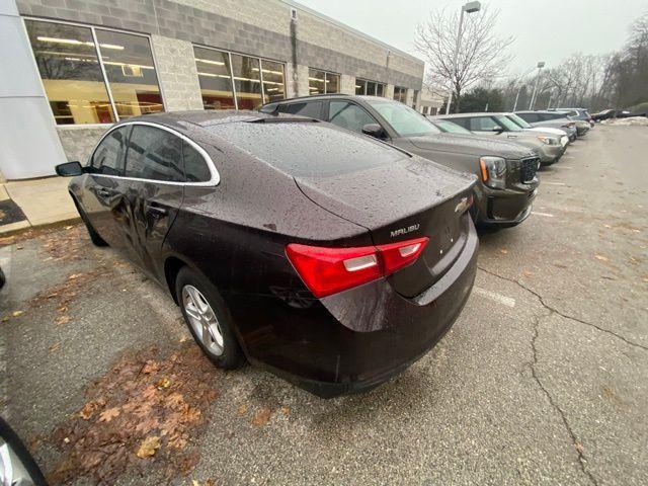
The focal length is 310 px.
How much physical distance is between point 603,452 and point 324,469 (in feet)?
4.76

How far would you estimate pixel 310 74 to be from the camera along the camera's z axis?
1357 cm

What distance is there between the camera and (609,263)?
3.55m

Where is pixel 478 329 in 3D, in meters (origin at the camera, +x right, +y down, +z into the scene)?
(1.24, 0.70, 2.47)

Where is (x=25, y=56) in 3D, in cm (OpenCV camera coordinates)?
(-648, -406, 667)

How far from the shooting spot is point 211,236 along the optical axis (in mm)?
1642

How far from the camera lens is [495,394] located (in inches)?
75.5

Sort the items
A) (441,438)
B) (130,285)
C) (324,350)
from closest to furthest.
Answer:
(324,350), (441,438), (130,285)

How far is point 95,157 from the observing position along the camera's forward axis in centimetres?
335

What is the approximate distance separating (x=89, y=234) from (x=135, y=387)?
3.25 m

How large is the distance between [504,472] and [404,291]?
40.3 inches

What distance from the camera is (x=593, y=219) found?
5039mm

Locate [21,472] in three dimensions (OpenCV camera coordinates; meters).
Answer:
(-1.19, 0.90, 1.21)

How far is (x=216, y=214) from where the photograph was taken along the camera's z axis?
5.37 ft

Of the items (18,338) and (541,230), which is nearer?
(18,338)

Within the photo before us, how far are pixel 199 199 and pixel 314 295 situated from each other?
937 millimetres

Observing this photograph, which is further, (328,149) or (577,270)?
(577,270)

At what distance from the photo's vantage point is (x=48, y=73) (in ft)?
23.5

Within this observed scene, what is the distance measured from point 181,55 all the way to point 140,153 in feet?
27.9

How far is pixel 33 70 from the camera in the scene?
22.4ft

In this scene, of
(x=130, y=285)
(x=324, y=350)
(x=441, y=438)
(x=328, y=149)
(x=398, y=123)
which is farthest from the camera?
(x=398, y=123)

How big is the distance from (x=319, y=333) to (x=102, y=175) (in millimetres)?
2900

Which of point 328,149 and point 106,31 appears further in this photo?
point 106,31
